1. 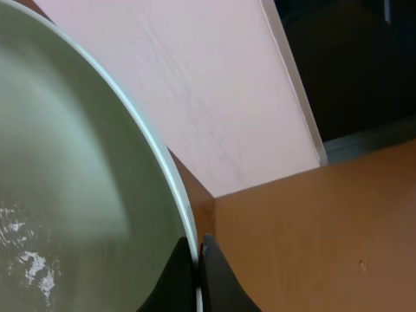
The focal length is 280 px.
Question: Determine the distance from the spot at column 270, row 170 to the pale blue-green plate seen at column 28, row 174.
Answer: 80.6cm

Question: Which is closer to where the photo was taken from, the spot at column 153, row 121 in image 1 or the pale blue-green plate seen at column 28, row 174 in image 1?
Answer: the pale blue-green plate seen at column 28, row 174 in image 1

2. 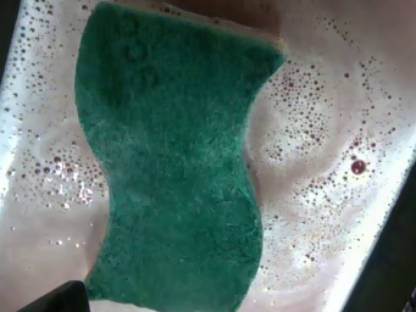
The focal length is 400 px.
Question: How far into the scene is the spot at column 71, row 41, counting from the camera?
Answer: 16.4cm

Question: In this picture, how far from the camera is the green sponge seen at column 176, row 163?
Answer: 15.1cm

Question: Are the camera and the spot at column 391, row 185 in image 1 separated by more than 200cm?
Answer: nope

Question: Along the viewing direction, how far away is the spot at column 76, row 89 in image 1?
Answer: 11.4cm

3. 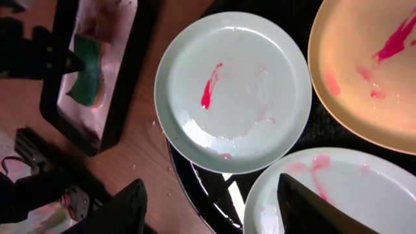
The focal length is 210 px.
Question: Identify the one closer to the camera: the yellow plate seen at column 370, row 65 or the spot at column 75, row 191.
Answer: the yellow plate seen at column 370, row 65

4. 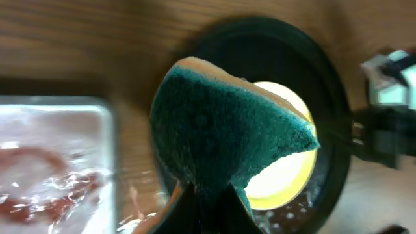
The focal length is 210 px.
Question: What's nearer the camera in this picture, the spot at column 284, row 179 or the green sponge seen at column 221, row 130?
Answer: the green sponge seen at column 221, row 130

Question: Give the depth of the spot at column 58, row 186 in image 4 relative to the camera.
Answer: 22.4cm

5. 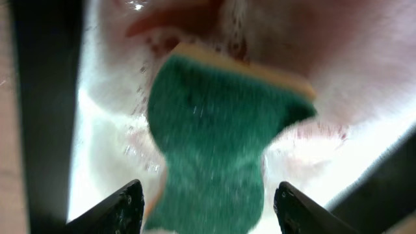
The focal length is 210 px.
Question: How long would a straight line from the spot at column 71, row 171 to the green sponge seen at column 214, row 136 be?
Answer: 11.1cm

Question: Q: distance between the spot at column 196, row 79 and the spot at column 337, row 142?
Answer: 10.0cm

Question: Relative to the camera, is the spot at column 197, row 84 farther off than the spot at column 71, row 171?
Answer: nope

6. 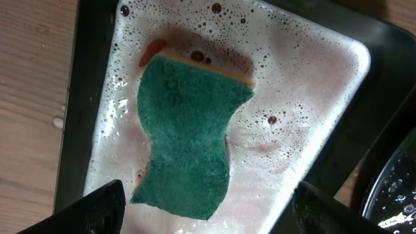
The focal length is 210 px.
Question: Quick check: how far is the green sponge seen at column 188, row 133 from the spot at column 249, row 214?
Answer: 11.6cm

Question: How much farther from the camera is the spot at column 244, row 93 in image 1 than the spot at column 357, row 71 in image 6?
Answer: 53.1cm

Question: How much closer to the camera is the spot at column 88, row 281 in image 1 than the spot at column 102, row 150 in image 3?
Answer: 21.2cm

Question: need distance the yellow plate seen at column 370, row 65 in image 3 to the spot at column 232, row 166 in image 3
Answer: 17.4cm

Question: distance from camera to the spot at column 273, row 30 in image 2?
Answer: 16.5cm

